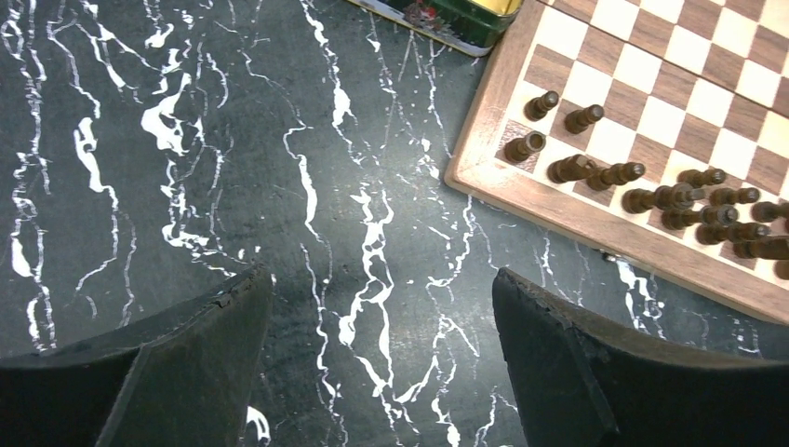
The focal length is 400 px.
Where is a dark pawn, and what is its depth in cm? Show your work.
Location: (584, 116)
Opposite edges: (565, 127), (603, 108)
Size in pixels = sqrt((603 - 565)**2 + (127 - 108)**2) = 42 px
Actual size ~ 2.7 cm
Depth = focal length * actual size / size in pixels = 400 * 2.7 / 42 = 25.7 cm
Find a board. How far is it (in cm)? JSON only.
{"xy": [686, 121], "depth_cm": 29.2}
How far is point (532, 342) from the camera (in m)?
0.11
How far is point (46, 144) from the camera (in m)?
0.27
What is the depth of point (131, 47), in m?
0.28
